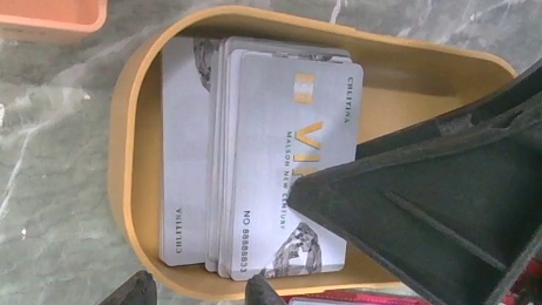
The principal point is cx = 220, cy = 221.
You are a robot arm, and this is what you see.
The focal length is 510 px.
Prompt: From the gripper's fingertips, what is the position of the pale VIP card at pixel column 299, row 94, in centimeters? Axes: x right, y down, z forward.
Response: [3.6, -6.6, 4.4]

